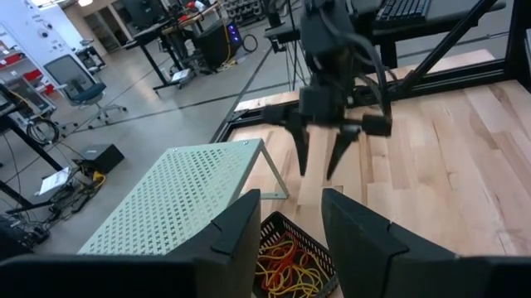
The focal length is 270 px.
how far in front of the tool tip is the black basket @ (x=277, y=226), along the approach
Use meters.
0.304 m
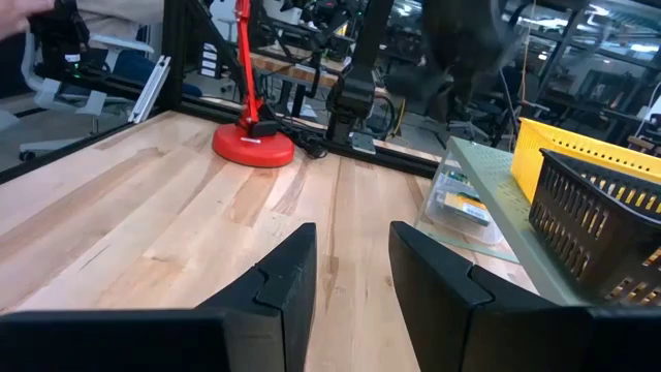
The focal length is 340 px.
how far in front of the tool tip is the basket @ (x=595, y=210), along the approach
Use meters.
0.060 m
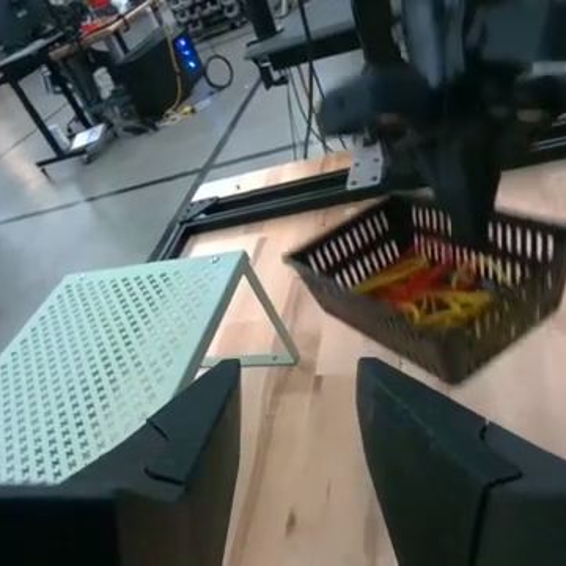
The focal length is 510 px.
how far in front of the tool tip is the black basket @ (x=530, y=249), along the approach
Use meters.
0.192 m
